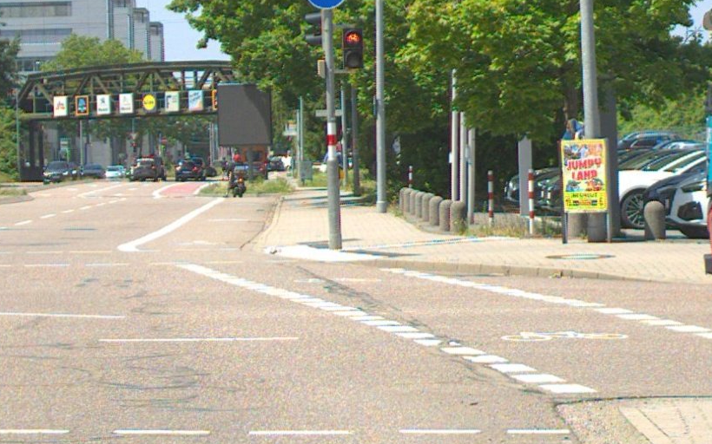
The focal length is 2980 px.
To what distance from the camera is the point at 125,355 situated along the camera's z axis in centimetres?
2008

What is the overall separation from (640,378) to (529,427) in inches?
117

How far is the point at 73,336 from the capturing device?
867 inches

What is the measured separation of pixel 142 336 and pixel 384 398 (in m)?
5.57

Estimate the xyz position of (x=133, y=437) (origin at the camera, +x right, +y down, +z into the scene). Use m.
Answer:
(-1.10, 1.06, 14.68)

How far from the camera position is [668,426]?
49.4 ft

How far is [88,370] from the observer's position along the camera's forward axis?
1862 cm

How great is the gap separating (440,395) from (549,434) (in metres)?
2.06

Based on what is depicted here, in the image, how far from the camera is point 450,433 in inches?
587

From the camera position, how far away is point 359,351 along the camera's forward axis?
20.0 m

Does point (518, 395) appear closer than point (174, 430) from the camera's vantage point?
No

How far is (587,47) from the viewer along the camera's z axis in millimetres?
38944

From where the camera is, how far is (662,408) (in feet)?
52.8

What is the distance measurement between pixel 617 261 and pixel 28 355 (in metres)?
13.7

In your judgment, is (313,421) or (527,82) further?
(527,82)

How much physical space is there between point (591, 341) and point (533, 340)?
42 cm

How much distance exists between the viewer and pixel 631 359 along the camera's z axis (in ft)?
62.7

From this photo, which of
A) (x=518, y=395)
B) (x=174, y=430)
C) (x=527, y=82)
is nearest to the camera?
(x=174, y=430)

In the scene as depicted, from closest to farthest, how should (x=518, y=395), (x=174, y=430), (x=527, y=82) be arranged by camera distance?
1. (x=174, y=430)
2. (x=518, y=395)
3. (x=527, y=82)

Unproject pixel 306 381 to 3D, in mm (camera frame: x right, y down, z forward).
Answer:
(-299, 951, 17933)

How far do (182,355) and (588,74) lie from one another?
2126cm

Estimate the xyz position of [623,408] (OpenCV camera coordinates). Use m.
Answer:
(1.44, 1.01, 16.10)
